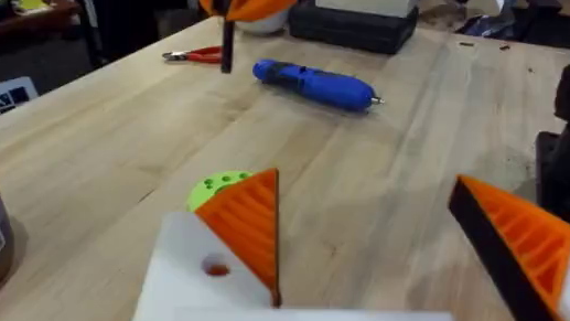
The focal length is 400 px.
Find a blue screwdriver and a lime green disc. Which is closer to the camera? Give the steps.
Blue screwdriver: at (340, 91), depth: about 57.8 cm
Lime green disc: at (207, 183), depth: about 43.3 cm
Depths: 43.3 < 57.8
Answer: lime green disc
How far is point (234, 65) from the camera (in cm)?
74.3
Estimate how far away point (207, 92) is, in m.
0.654
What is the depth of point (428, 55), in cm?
76.6
